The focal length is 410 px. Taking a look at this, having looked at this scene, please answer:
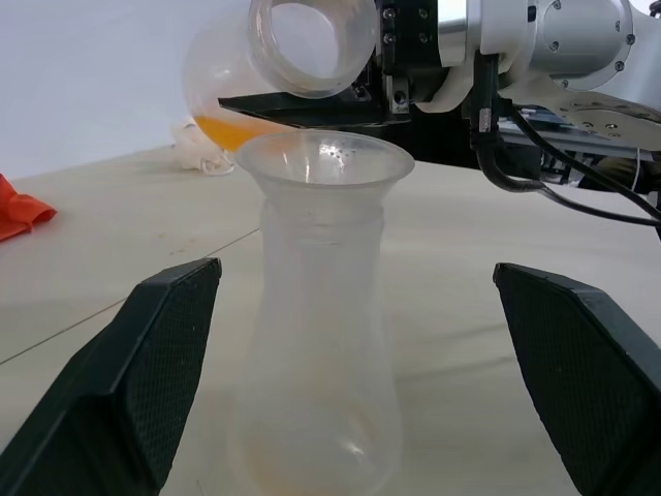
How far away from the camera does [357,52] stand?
0.206 metres

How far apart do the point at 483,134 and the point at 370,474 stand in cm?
16.9

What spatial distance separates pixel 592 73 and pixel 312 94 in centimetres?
14.2

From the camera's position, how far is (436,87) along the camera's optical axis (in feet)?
0.703

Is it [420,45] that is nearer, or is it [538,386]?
[538,386]

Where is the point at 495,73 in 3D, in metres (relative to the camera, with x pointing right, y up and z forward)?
(0.079, 0.084, 0.194)

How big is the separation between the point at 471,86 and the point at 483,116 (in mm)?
21

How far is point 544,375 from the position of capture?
3.12 inches

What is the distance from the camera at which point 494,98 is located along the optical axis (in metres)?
0.197

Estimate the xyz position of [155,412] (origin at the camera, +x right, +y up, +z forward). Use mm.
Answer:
(-28, -26, 65)

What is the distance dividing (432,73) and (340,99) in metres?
0.048

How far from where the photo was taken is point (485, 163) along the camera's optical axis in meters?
0.208

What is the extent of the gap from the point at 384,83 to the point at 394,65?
0.051 feet

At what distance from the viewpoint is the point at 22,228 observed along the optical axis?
1.371 feet

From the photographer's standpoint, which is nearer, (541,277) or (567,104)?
(541,277)

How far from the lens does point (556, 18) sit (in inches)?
7.39

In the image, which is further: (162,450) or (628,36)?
(628,36)

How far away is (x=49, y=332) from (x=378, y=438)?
226 mm

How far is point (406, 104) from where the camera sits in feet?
0.709

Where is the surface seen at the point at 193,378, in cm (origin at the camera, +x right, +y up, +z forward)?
(-2.7, -2.6, 8.2)

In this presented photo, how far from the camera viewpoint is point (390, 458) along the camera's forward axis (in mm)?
191
